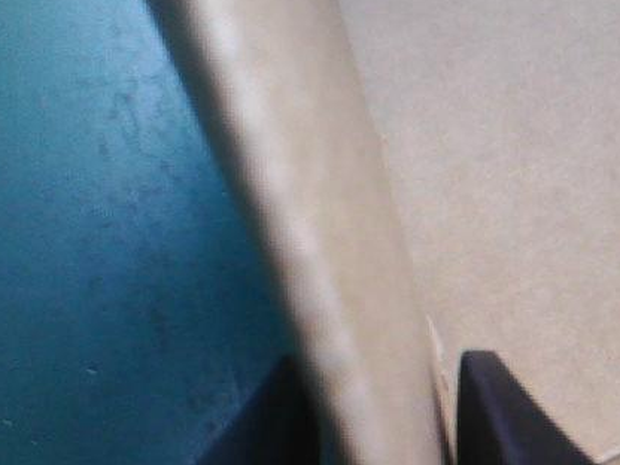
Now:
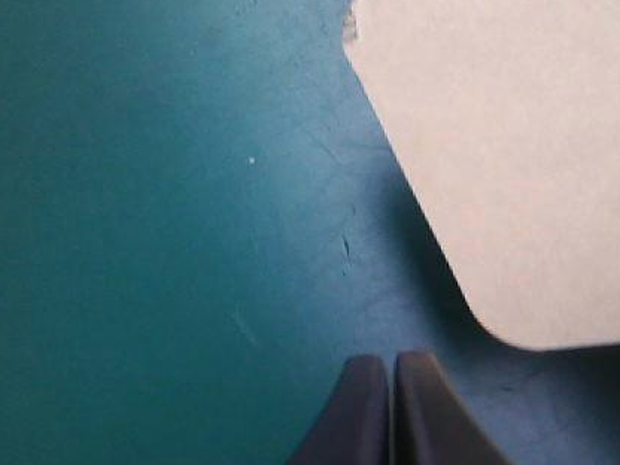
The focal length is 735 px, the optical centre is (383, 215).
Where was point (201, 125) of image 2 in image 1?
out of view
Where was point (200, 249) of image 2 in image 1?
out of view
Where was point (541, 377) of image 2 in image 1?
out of view
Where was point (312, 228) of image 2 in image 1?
out of view
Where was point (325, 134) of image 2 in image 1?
out of view
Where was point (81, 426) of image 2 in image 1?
out of view
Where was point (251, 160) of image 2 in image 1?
out of view
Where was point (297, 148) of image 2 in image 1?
out of view
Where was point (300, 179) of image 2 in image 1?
out of view
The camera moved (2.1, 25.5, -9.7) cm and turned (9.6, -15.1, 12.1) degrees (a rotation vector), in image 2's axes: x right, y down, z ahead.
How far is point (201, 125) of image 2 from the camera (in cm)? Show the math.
In image 1: out of view, so can't triangulate
Depth ~ 33.2 cm
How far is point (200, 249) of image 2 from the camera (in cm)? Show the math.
In image 1: out of view, so can't triangulate
Depth ~ 31.8 cm
